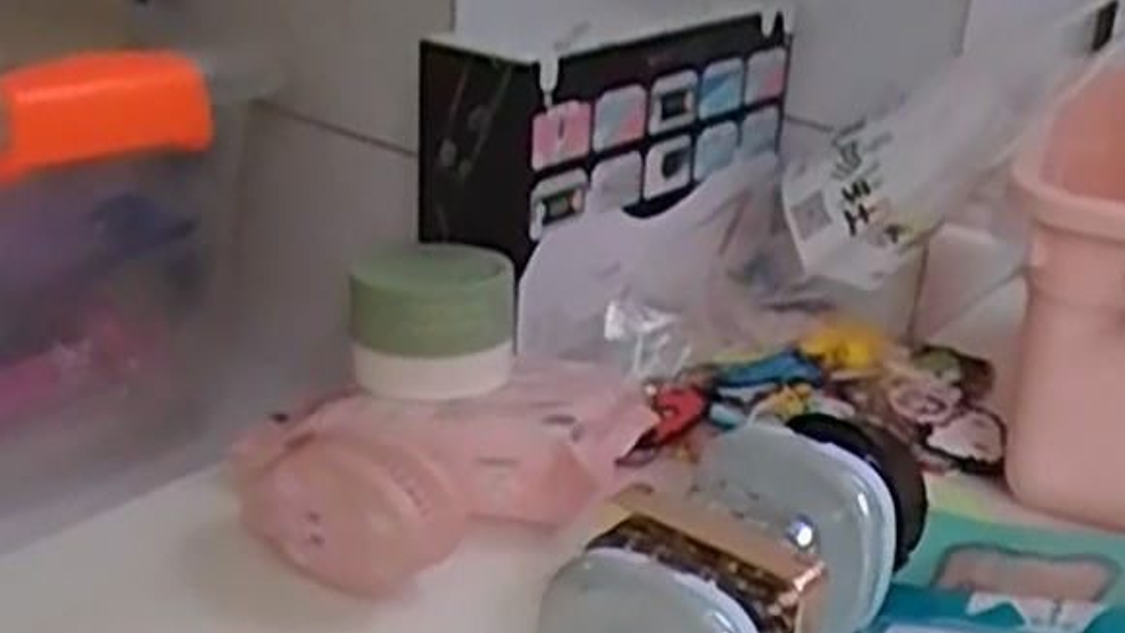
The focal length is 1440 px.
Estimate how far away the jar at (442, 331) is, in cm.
59.7
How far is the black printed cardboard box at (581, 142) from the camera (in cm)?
68.3
